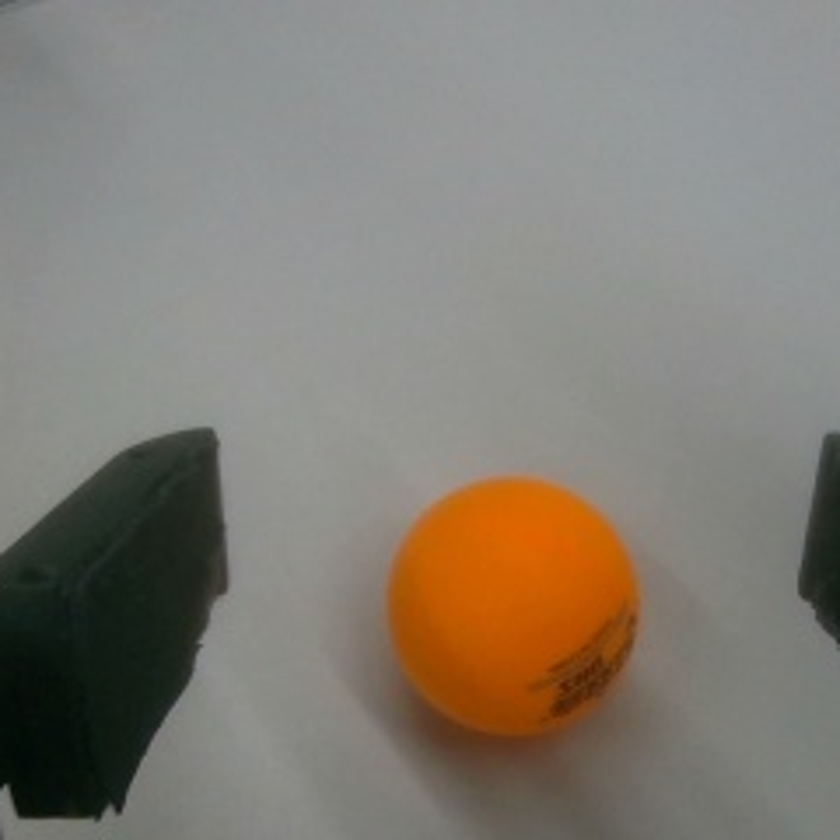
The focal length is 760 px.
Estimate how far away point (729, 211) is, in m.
0.21
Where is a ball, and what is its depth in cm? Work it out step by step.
Location: (512, 607)
Edges: (434, 709), (587, 505)
Apparent size = √((587 − 434)² + (709 − 505)²) = 255 px
True size ≈ 3.9 cm
Distance = focal length × true size ÷ apparent size = 760 × 3.9 ÷ 255 = 11.6 cm
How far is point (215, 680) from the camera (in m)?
0.14
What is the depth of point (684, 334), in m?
0.19
